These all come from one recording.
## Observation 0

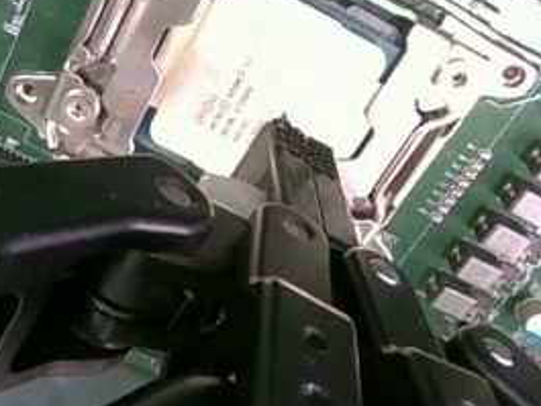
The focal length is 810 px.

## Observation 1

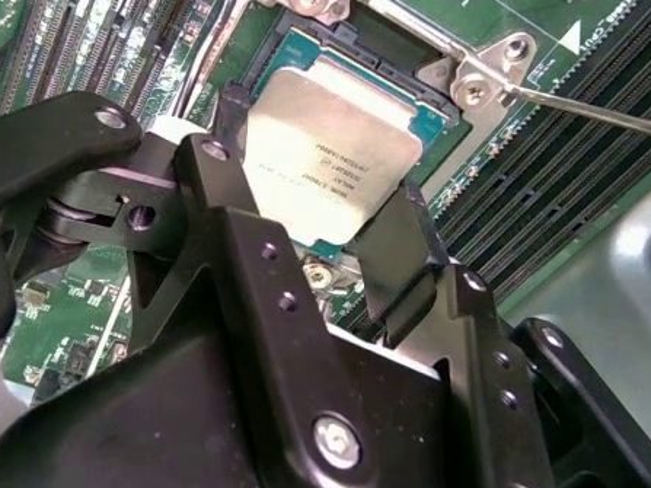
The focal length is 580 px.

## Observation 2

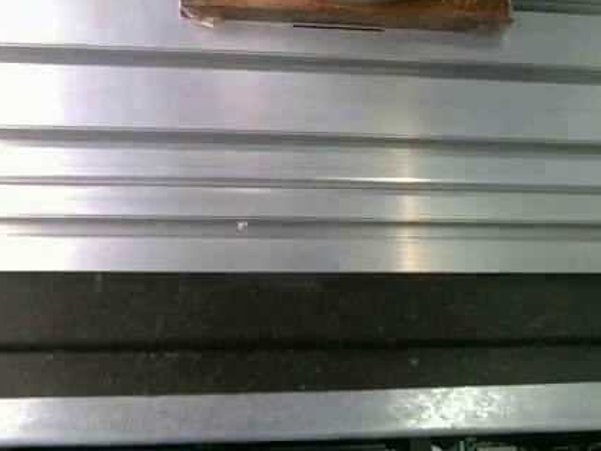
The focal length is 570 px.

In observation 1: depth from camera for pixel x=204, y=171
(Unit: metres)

0.100 metres

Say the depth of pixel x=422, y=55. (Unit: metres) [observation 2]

0.276 metres

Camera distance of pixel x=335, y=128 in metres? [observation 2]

0.261 metres

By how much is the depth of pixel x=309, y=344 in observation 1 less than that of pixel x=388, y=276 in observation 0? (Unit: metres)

0.053 metres

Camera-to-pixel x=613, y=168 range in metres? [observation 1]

0.162 metres

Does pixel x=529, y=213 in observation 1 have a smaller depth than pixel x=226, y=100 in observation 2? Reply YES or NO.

YES

